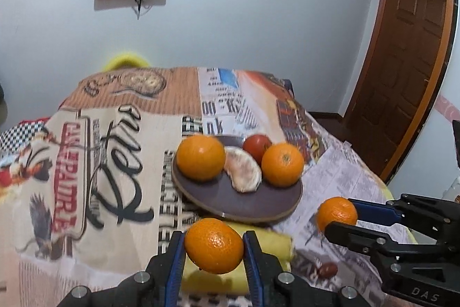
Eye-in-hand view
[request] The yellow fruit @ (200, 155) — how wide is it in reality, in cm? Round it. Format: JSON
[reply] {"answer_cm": 6}
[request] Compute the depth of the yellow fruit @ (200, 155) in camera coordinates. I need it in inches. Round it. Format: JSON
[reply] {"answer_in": 11}
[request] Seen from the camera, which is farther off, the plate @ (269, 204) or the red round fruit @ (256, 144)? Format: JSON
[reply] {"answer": "red round fruit"}
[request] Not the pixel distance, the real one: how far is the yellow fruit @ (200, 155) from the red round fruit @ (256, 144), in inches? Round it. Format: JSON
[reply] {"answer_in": 4}
